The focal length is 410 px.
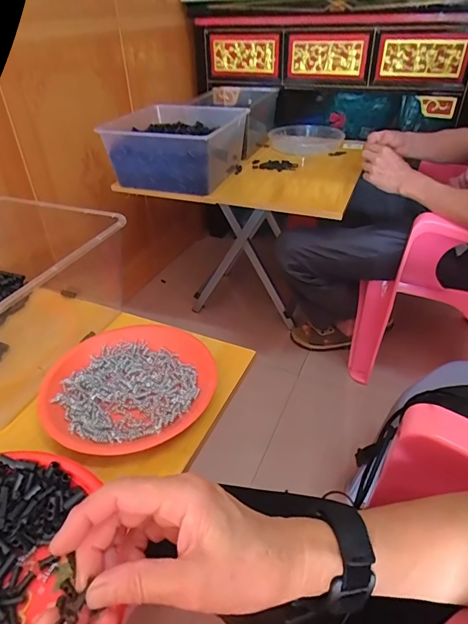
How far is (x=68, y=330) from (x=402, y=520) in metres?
0.473

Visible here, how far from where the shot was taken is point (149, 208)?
1496 millimetres

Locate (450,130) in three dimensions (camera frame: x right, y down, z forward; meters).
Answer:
(0.609, -0.509, 1.148)

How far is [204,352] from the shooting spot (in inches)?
20.02

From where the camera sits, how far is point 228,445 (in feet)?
3.680

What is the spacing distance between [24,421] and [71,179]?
889mm

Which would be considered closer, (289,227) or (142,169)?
(142,169)

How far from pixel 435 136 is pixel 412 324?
56.4 centimetres

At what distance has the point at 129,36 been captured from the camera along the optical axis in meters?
1.403

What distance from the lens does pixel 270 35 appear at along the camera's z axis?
128.1cm

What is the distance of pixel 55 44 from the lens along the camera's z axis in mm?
1002

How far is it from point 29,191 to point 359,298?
0.898 meters

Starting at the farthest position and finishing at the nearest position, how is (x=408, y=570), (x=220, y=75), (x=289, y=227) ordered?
(x=220, y=75), (x=289, y=227), (x=408, y=570)

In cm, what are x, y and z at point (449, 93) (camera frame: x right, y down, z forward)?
(72.8, -73.7, 137.7)

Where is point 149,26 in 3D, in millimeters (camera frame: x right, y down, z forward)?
(-282, -952, 1359)

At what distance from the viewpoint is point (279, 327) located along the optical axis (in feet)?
4.559

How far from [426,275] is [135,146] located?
0.754 metres

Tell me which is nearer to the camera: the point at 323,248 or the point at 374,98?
the point at 323,248

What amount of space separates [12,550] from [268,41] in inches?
57.43

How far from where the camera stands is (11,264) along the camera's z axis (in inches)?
41.44

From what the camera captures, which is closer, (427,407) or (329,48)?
(427,407)

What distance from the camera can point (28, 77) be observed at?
3.150 feet

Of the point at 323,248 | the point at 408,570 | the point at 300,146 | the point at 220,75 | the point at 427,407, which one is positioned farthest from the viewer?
the point at 220,75
